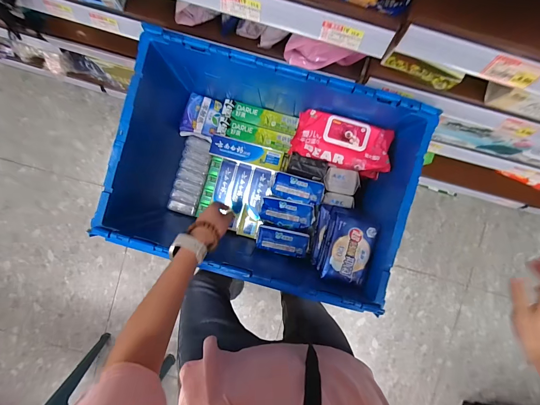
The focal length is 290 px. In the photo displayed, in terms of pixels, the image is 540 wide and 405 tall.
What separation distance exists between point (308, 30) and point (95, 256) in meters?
1.39

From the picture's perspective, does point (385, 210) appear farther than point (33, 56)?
No

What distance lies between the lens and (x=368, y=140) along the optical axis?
2.122ft

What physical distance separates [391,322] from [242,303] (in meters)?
0.72

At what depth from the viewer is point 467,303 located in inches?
54.71

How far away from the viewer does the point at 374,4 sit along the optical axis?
16.14 inches

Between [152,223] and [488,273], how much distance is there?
59.43 inches

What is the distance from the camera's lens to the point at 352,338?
4.566ft

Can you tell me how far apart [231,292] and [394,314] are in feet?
2.67

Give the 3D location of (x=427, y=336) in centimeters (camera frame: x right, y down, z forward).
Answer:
(74.7, 63.8, 139.0)

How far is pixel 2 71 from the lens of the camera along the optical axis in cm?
123.4

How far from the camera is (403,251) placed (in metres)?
1.37

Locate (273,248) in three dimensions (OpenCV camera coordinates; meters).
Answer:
(0.009, 0.112, 0.713)

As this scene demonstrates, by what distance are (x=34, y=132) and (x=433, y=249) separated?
1960mm

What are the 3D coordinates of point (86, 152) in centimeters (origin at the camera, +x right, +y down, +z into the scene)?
(-85.3, -23.1, 135.4)

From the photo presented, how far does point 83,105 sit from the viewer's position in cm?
131.4

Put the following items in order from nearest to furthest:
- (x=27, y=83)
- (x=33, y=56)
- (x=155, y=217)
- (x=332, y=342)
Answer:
(x=332, y=342), (x=155, y=217), (x=33, y=56), (x=27, y=83)

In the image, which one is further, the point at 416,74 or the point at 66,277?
the point at 66,277

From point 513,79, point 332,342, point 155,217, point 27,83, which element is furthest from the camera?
point 27,83

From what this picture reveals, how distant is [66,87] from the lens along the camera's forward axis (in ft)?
3.97

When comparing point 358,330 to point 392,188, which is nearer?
point 392,188

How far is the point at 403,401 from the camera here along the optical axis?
1.40 metres

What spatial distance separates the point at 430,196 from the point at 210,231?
1.21m
